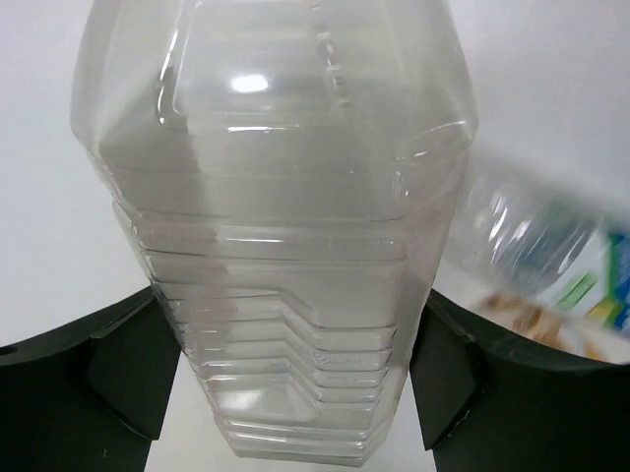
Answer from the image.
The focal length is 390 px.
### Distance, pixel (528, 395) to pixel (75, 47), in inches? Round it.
12 in.

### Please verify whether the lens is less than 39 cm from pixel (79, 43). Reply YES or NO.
YES.

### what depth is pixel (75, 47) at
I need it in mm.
241 mm.

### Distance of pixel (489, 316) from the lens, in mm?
304 mm.

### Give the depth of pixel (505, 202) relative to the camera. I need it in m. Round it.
0.26 m.

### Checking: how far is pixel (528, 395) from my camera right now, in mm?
59 mm.

